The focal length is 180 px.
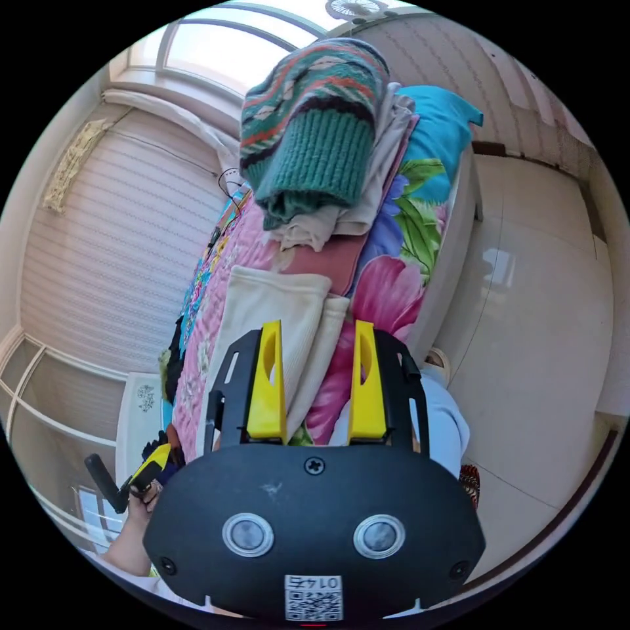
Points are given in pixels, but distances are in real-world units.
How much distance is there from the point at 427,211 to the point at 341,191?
11.4 centimetres

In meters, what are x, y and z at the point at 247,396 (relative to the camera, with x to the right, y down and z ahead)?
(-0.028, 0.031, 0.070)

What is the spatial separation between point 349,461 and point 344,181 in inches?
6.93

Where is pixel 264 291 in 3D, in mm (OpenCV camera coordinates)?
(-72, -43, 251)

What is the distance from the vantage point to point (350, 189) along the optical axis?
0.421 feet

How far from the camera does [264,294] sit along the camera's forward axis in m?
0.250

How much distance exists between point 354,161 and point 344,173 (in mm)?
20

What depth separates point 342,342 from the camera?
7.31 inches

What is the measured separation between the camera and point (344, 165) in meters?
0.120

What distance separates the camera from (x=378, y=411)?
2.54 inches

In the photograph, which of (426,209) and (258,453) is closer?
(258,453)

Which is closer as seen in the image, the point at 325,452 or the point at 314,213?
the point at 325,452

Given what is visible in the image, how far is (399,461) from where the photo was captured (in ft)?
0.141

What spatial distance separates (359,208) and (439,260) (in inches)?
4.40

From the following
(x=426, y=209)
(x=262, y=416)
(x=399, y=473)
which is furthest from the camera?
(x=426, y=209)

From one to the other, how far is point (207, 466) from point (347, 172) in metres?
0.199

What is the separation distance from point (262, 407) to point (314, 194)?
0.177 metres

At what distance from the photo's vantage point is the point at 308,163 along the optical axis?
0.119 m

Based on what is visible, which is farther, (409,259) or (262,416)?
(409,259)

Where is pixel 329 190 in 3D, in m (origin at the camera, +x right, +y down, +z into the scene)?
(0.011, -0.103, 0.122)

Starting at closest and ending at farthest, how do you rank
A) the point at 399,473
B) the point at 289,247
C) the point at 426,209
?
the point at 399,473, the point at 426,209, the point at 289,247

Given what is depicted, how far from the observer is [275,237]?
1.054ft

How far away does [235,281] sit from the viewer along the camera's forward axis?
0.282 meters
